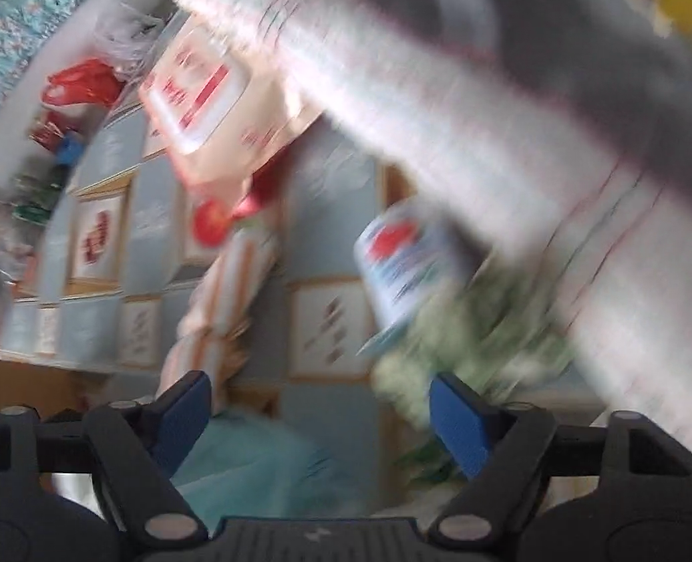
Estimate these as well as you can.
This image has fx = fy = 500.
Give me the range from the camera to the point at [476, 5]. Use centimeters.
24.7 cm
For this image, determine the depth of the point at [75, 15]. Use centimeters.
137.0 cm
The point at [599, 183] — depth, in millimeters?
197 mm
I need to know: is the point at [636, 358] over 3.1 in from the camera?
Yes
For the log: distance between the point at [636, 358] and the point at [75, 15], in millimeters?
1863 mm
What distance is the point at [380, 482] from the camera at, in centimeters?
28.6 cm
